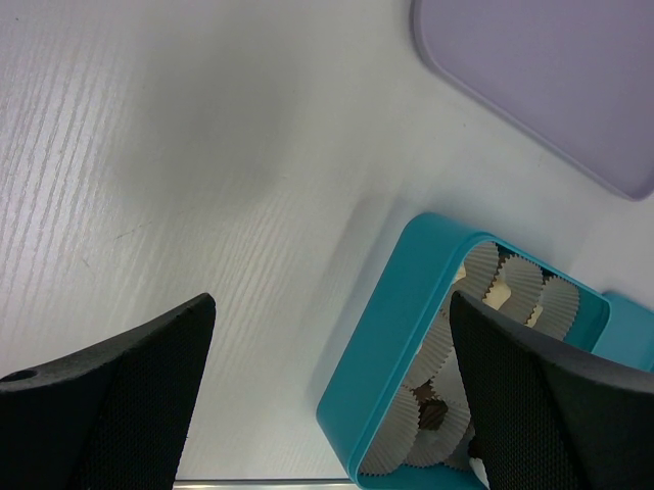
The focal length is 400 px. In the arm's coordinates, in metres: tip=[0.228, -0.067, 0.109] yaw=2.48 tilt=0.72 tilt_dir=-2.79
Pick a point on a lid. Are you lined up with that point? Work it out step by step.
Lid: at (564, 66)
Where the gripper would land if it went straight down: (259, 234)
Offset right in the image ≈ 0.234 m
Offset up in the image ≈ 0.103 m
Image right, in the arm's axes = (cos(yaw), sin(yaw)) = (cos(2.48), sin(2.48)) = (-0.789, 0.614)
Image up, in the arm's axes = (-sin(yaw), cos(yaw)) = (-0.614, -0.789)
Move = offset right × image right + offset up × image up = 0.234 × (-0.789, 0.614) + 0.103 × (-0.614, -0.789) = (-0.248, 0.062) m
Goal = tip + move = (0.228, -0.067) + (-0.248, 0.062) = (-0.020, -0.005) m
Length of the move = √((-0.248)² + 0.062²) = 0.256 m
Lined up (within 0.02 m)? 0.256 ≥ 0.02, so no
